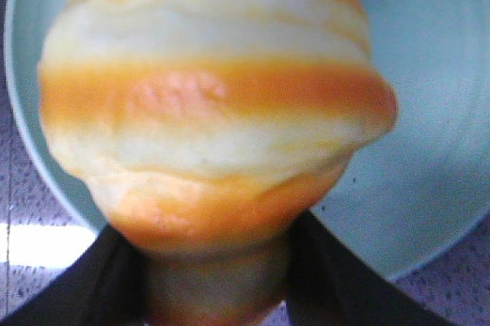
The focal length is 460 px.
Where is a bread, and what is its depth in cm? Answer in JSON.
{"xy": [214, 92], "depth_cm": 7.3}
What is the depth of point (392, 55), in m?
0.188
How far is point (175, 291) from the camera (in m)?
0.089
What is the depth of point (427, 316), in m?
0.068
